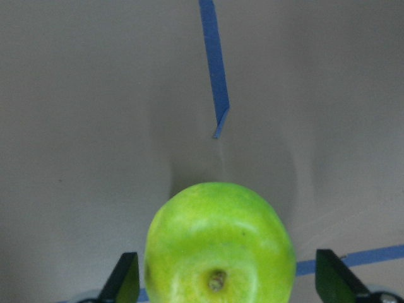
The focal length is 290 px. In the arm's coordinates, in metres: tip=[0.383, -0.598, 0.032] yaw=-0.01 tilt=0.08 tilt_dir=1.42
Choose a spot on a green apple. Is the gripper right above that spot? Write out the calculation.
Green apple: pixel (222, 246)
Where the gripper would land: (225, 257)
Gap right in the picture: about -0.003 m
Gap up in the picture: about 0.014 m
Picture right, in the arm's axes = (cos(yaw), sin(yaw)) = (cos(-0.01), sin(-0.01)) = (1.000, -0.010)
Picture up, in the arm's axes = (-sin(yaw), cos(yaw)) = (0.010, 1.000)
Move = gap right * picture right + gap up * picture up = -0.003 * (1.000, -0.010) + 0.014 * (0.010, 1.000) = (-0.003, 0.014) m
Target = tip + move = (0.383, -0.598) + (-0.003, 0.014) = (0.380, -0.584) m
Distance to move = sqrt((-0.003)^2 + 0.014^2) = 0.014 m
Lined up (within 0.02 m)? 0.014 < 0.02, so yes
